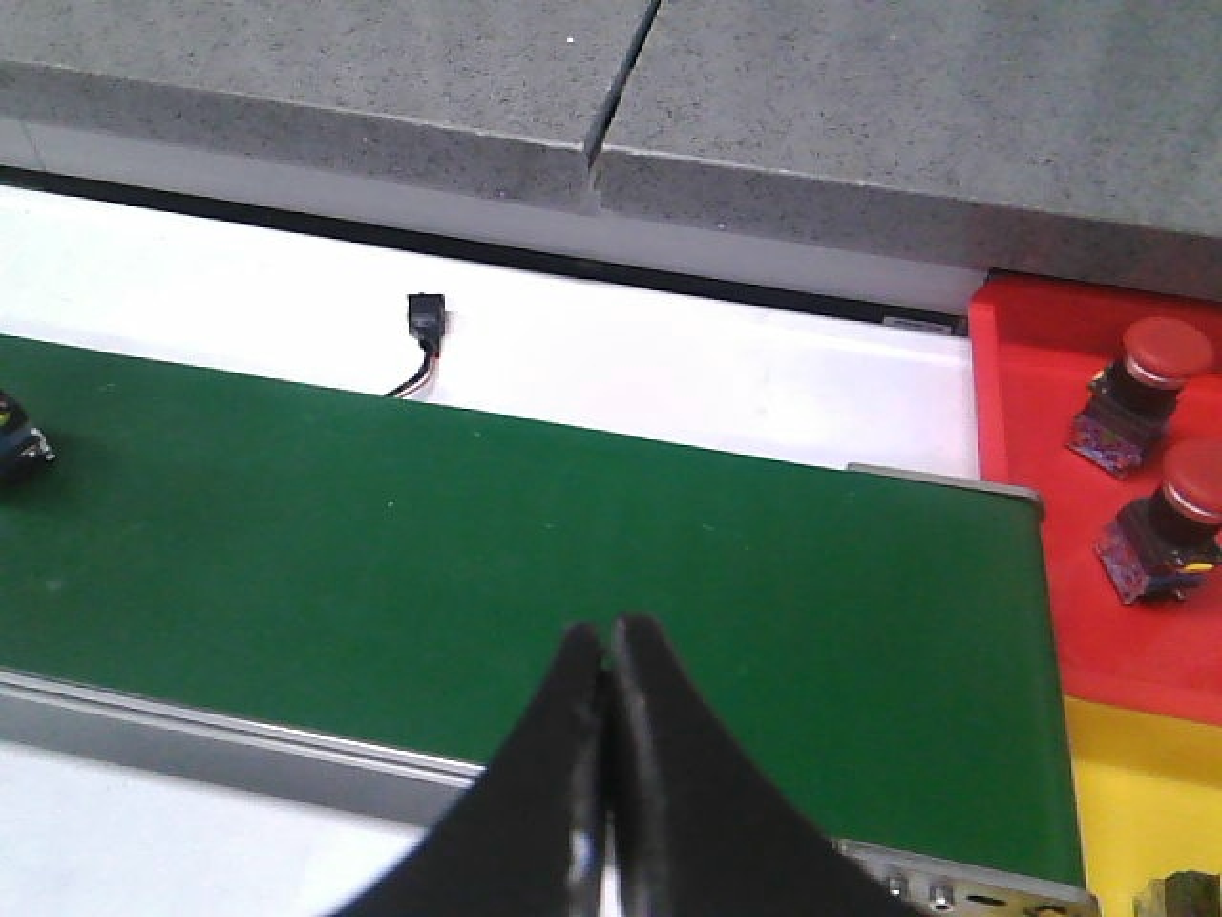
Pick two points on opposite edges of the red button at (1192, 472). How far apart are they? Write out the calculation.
True size ≈ 3.2 cm
Edge pixels: (1192, 440), (1192, 518)
Apparent size = 518 − 440 = 78 px
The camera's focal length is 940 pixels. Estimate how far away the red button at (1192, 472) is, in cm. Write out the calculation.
Depth = focal length × true size / apparent size = 940 × 3.2 / 78 = 38.6 cm
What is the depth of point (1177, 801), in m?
0.365
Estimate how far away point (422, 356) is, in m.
0.517
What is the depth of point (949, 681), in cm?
32.6
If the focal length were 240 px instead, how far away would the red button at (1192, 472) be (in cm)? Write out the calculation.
Depth = focal length × true size / apparent size = 240 × 3.2 / 78 = 9.8 cm
